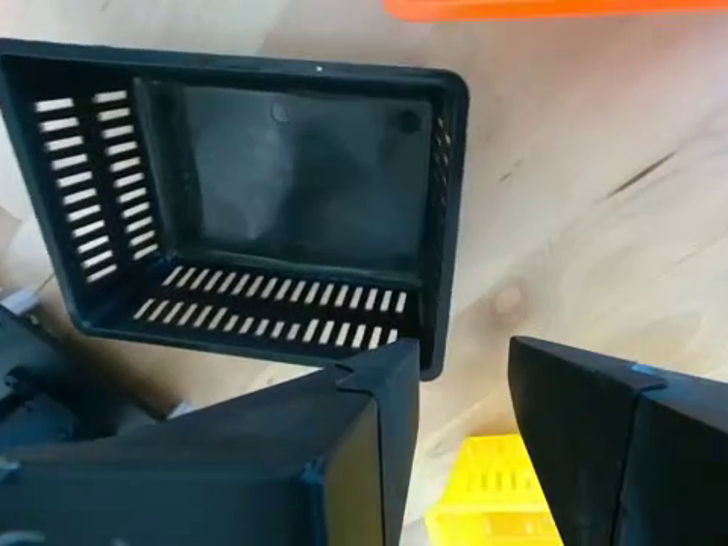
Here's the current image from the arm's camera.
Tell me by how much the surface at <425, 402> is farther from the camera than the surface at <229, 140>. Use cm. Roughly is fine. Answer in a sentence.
The extra depth of the surface at <425, 402> over the surface at <229, 140> is 4 centimeters.
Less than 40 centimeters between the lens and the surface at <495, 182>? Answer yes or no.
yes
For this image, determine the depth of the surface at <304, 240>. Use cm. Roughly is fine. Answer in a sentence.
From where the picture was taken, the surface at <304, 240> is about 24 centimeters away.
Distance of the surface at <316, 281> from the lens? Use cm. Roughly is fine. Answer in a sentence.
From where the picture was taken, the surface at <316, 281> is about 24 centimeters away.
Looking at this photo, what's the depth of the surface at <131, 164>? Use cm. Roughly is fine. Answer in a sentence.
Seen from the camera, the surface at <131, 164> lies at a depth of 23 centimeters.
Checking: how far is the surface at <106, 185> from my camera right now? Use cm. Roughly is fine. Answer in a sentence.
The camera is separated from the surface at <106, 185> by 22 centimeters.
